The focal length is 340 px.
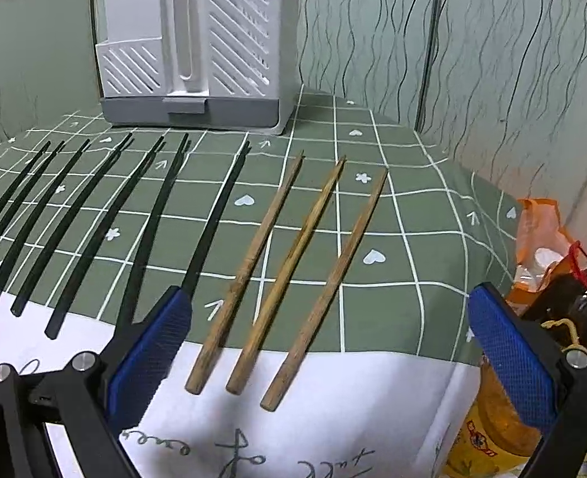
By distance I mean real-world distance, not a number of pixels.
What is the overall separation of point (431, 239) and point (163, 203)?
0.690 feet

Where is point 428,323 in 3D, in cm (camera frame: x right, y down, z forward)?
(7.9, 5.2, 19.0)

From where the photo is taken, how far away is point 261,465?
12.8cm

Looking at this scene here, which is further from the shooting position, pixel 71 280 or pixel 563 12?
pixel 563 12

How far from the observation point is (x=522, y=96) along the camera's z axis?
1.683 ft

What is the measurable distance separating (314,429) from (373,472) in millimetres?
63

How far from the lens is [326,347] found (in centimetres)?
17.8

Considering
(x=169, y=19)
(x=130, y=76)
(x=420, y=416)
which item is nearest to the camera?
(x=420, y=416)

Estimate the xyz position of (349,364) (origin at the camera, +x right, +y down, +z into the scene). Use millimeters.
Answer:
(28, 66, 168)

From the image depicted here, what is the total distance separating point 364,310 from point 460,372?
9.9cm

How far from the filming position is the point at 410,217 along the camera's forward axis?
0.845 ft

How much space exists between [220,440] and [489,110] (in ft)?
2.238

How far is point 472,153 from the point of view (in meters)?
0.626

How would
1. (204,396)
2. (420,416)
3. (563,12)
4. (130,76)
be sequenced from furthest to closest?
1. (563,12)
2. (130,76)
3. (420,416)
4. (204,396)

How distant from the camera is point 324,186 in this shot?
0.289m

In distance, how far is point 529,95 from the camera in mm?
505

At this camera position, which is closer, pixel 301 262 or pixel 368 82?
pixel 301 262

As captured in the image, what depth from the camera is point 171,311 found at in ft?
0.333

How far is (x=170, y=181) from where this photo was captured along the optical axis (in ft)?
0.945

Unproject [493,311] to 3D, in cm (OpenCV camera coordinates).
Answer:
(6.0, 2.4, 9.0)

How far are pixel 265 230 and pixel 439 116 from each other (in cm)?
53.1

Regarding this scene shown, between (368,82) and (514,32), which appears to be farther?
(368,82)

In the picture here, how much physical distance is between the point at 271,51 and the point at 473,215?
24.5 centimetres
